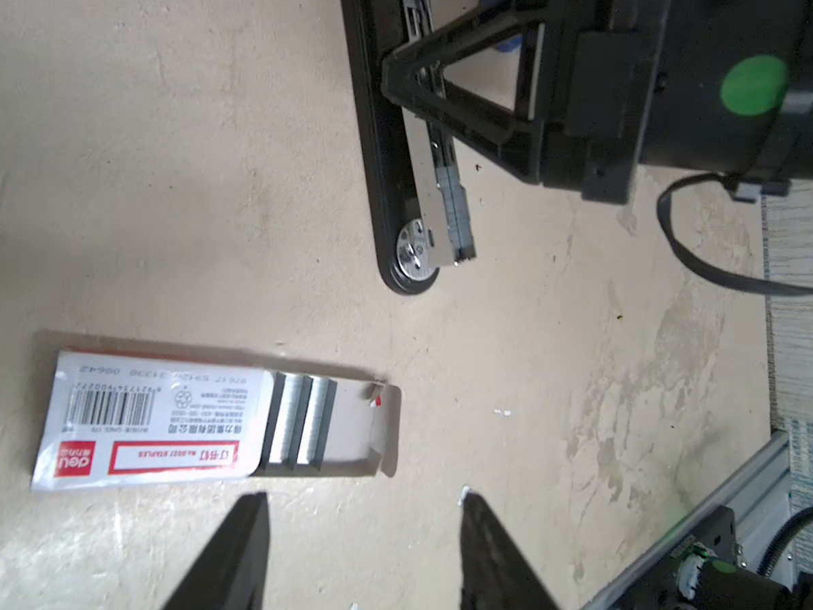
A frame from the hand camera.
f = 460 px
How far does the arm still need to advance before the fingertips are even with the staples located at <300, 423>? 8.2 cm
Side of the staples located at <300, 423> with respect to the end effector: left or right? Left
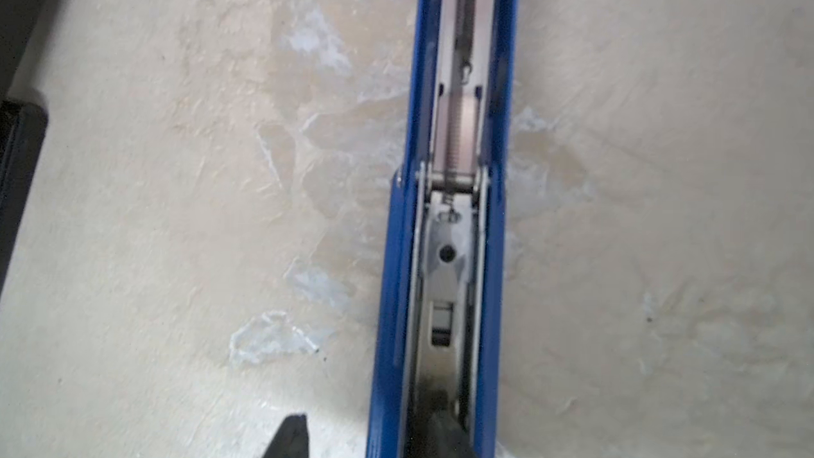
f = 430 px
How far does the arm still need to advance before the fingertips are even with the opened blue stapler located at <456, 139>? 5.5 cm
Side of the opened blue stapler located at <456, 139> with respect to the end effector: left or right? Right
